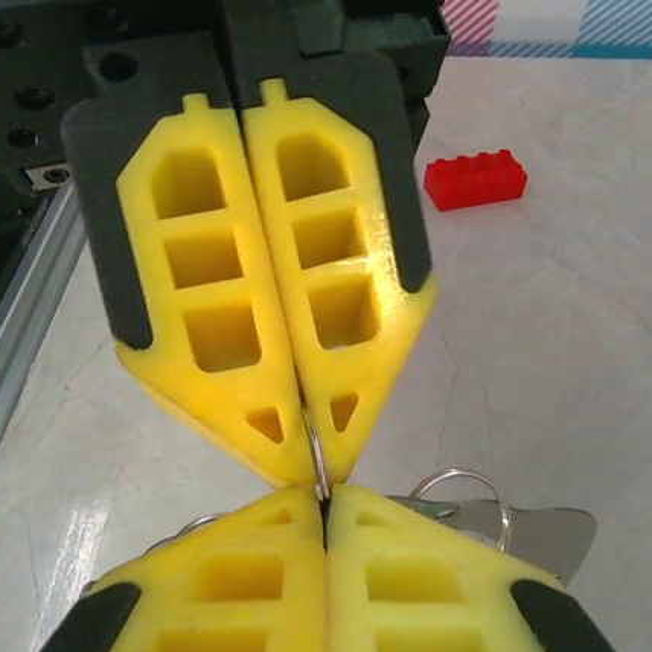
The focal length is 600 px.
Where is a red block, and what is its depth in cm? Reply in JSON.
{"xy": [463, 182], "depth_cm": 40.8}
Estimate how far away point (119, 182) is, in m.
0.089
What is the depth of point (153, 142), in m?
0.090
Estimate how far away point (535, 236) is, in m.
0.398
